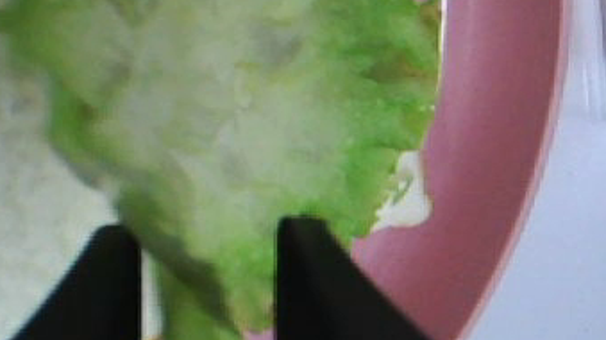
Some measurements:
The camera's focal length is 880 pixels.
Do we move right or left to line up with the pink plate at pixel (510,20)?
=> right
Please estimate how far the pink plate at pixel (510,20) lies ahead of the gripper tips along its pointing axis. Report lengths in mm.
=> 91 mm
